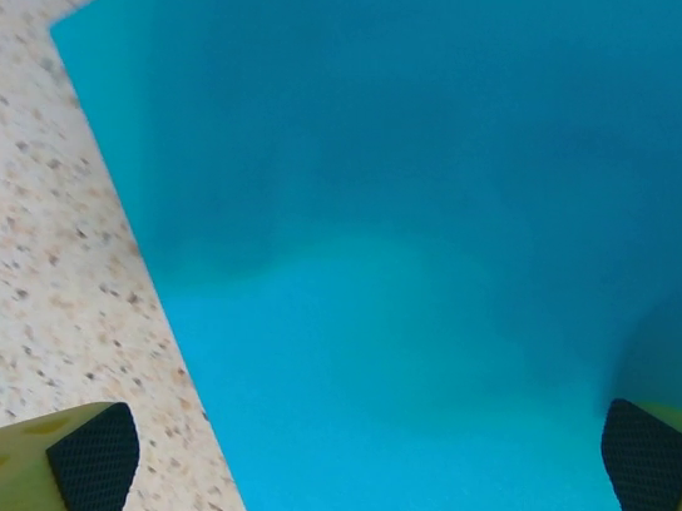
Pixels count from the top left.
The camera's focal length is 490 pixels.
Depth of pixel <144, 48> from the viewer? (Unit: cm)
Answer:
11.3 centimetres or so.
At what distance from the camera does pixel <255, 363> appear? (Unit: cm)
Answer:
Its depth is about 12.1 centimetres.
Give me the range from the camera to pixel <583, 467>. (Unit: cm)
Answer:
Roughly 10.2 centimetres from the viewpoint.
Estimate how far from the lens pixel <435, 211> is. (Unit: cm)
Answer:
That's 10.1 centimetres.
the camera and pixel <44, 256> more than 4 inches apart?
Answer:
Yes
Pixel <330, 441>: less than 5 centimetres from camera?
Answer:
No
